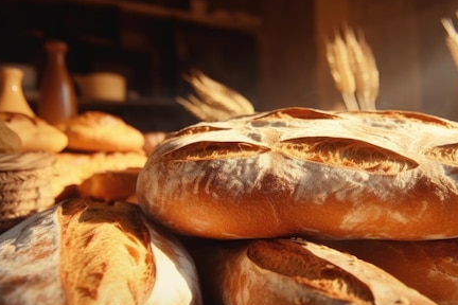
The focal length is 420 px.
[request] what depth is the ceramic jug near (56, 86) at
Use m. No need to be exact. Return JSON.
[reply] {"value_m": 1.13}
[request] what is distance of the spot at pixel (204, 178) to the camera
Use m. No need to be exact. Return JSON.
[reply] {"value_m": 0.62}
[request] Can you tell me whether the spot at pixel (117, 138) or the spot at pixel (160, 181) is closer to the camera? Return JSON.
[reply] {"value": "spot at pixel (160, 181)"}
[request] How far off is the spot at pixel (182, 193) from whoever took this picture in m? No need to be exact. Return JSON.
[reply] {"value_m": 0.63}
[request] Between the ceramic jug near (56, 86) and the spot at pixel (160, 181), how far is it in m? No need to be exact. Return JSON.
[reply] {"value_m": 0.67}
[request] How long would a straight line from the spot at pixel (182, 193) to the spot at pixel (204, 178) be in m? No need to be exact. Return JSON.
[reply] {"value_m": 0.04}
